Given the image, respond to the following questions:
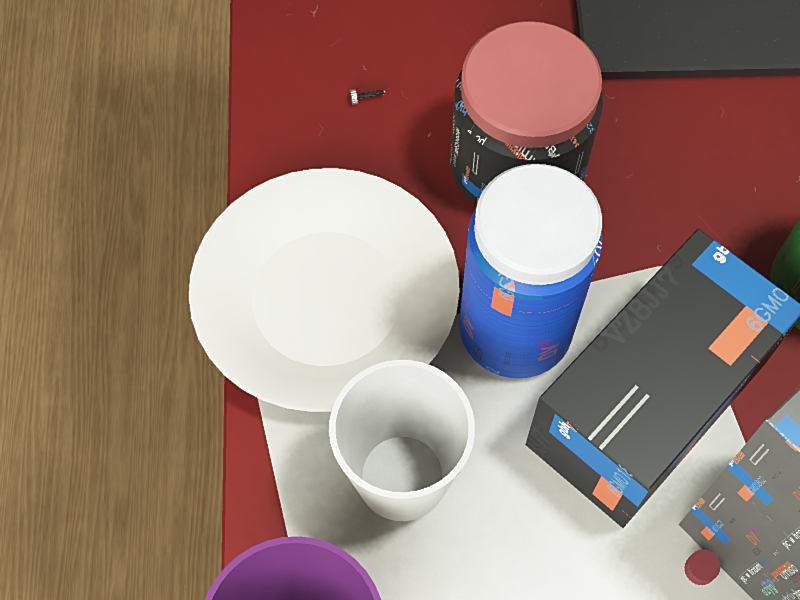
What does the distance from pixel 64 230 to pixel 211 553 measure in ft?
1.599

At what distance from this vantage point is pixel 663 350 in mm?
598

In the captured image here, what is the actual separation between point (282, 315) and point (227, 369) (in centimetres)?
5.2

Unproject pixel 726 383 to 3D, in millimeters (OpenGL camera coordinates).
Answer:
(164, -42, -590)

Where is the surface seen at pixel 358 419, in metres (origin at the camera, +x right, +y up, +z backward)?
(-0.022, -0.062, -0.613)

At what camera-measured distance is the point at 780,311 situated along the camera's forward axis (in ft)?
1.991

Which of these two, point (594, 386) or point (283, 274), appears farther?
point (283, 274)

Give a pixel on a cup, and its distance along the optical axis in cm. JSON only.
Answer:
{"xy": [402, 436], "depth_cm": 65.6}

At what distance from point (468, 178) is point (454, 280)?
0.065 m

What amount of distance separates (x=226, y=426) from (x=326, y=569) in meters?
0.136

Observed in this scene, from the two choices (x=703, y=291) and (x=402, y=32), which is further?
(x=402, y=32)

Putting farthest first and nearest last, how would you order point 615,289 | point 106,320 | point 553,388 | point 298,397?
point 106,320 > point 615,289 > point 298,397 > point 553,388

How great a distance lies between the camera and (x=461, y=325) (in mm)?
668

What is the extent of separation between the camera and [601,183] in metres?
0.732

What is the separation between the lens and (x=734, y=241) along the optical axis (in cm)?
71.4

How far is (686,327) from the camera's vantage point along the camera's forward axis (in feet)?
1.979

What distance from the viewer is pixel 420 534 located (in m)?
0.637

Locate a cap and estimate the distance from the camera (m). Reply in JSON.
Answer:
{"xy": [702, 567], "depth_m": 0.617}

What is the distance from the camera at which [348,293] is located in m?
0.694
